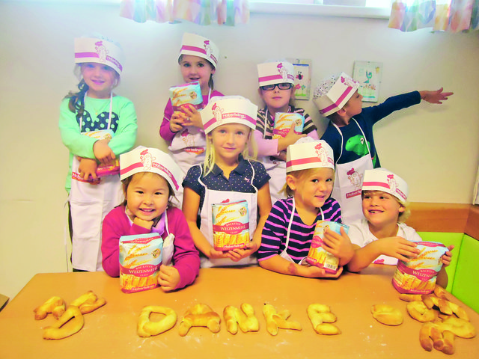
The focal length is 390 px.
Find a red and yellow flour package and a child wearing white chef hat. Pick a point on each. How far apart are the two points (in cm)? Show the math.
Red and yellow flour package: at (140, 262), depth ≈ 107.8 cm
Child wearing white chef hat: at (94, 143), depth ≈ 144.0 cm
Offset across the image ≈ 45.1 cm
Depth offset = 144.0 - 107.8 = 36.2 cm
Straight-line distance = √(offset across the image² + depth offset²) = √(45.1² + 36.2²) = 57.8 cm
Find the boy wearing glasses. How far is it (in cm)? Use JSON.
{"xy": [266, 121], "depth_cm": 174.1}
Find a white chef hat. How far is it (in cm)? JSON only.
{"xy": [150, 164], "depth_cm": 116.8}
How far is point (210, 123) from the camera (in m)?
1.37
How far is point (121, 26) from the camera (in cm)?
170.0
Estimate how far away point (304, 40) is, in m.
1.82
